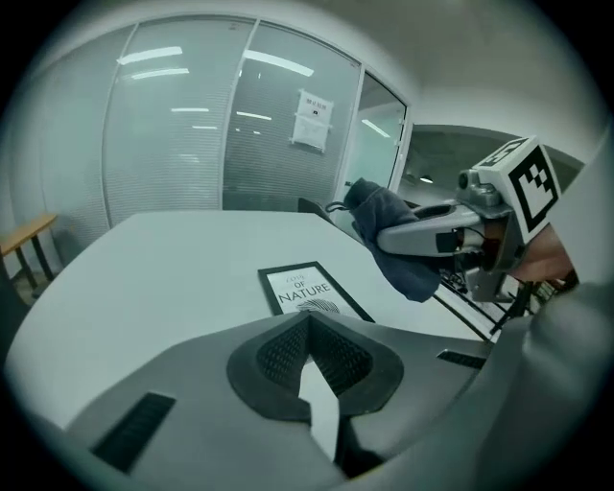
[INFO] range to the cloth at (407,275): 4.5 in
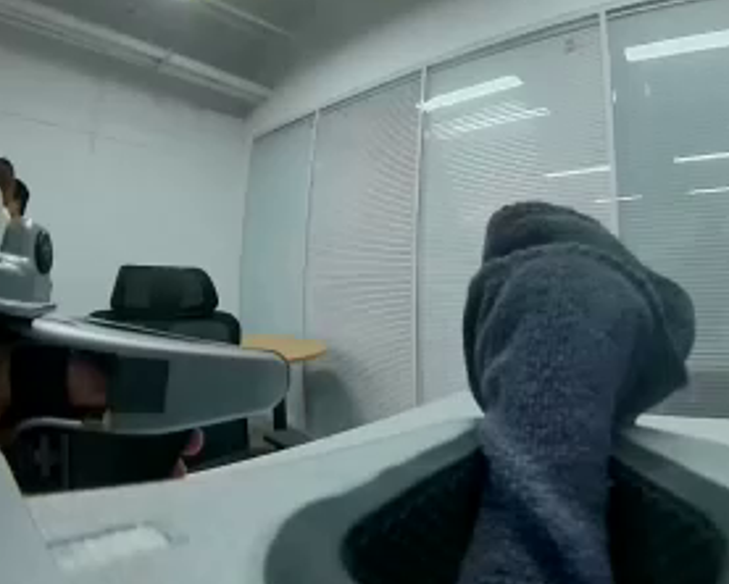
[INFO] range to the cloth at (551,480): 2.9 in
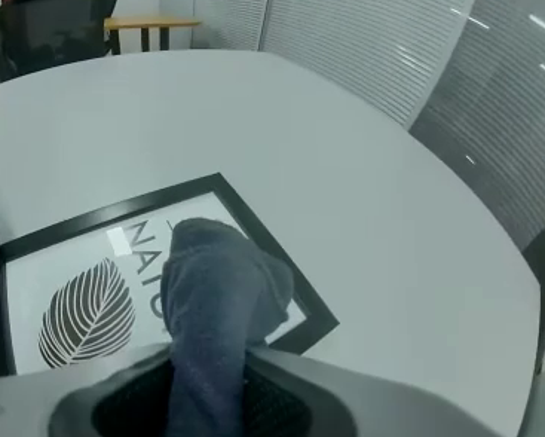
[INFO] range to the dark blue cloth at (214,306): 3.4 in
